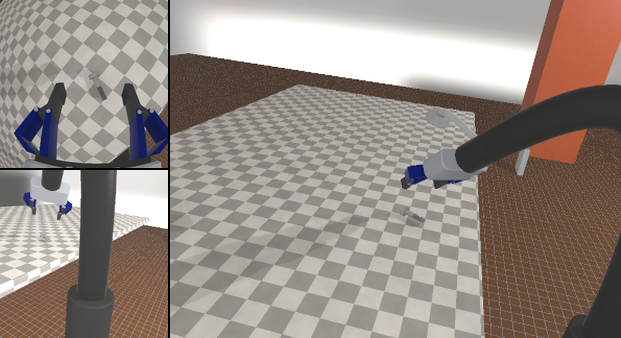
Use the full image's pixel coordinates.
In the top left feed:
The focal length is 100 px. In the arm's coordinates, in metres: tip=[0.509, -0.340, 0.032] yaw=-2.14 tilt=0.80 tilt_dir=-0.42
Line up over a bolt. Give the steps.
Bolt: pixel (97, 84)
Going straight down, the gripper lands at: (100, 87)
Offset right in the image ~ -0.004 m
Offset up in the image ~ 0.007 m
Image right, in the arm's axes = (cos(yaw), sin(yaw)) = (cos(-2.14), sin(-2.14)) = (-0.539, -0.842)
Image up, in the arm's axes = (-sin(yaw), cos(yaw)) = (0.842, -0.539)
Move = offset right * image right + offset up * image up = -0.004 * (-0.539, -0.842) + 0.007 * (0.842, -0.539) = (0.008, 0.000) m
Target = tip + move = (0.509, -0.340) + (0.008, 0.000) = (0.517, -0.340) m
Length of the move = sqrt(0.008**2 + 0.000**2) = 0.008 m
Lined up already (within 0.02 m)? 0.008 < 0.02, so yes
